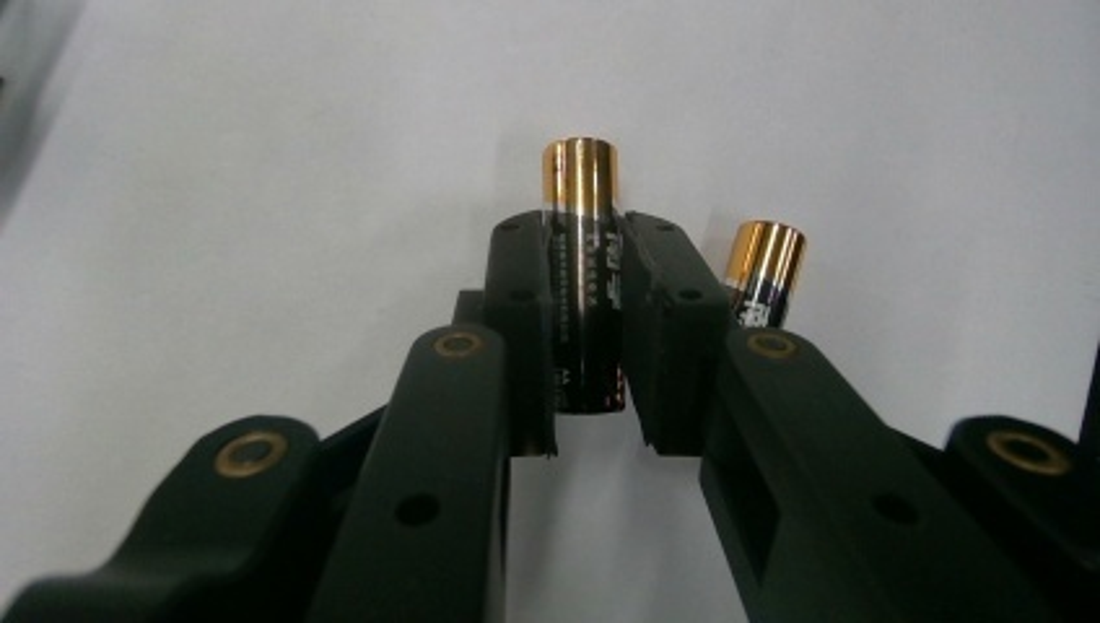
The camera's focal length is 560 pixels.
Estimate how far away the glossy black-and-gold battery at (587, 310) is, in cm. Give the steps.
Physical span: about 5.2 cm
Edge pixels: (578, 138), (593, 410)
Span in the image = sqrt((593 - 578)^2 + (410 - 138)^2) = 272 px
Distance from the camera = focal length * physical span / span in the image = 560 * 5.2 / 272 = 10.7 cm
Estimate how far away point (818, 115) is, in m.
0.130
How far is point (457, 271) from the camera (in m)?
0.120
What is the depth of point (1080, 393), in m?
0.126
